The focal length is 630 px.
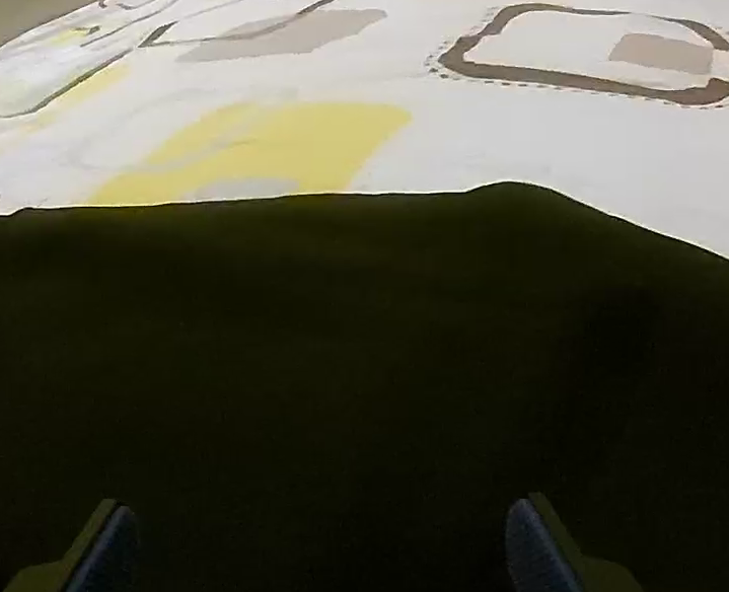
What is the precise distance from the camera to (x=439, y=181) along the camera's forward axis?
0.329 meters

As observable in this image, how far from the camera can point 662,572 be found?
0.464 feet

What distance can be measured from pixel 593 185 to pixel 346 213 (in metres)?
0.132

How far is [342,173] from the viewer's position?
35.1 cm

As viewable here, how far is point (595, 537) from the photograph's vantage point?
15.4cm

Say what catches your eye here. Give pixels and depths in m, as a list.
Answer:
- pants [477,397]: 0.197 m

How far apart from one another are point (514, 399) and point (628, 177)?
178 millimetres

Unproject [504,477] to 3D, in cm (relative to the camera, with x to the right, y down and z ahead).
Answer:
(4.1, 5.2, 17.3)

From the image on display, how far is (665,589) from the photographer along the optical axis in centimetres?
13.7

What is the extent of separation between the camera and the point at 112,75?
0.652 metres

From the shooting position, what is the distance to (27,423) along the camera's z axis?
21.3cm

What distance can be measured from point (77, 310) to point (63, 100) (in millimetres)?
470

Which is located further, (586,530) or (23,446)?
(23,446)

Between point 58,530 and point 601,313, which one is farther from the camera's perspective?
point 601,313

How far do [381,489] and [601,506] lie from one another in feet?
0.211

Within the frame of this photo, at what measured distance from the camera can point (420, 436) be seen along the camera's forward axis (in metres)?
0.189

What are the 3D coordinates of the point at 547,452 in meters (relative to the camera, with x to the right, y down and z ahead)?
(0.055, 0.046, 0.177)

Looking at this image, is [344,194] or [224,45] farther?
[224,45]
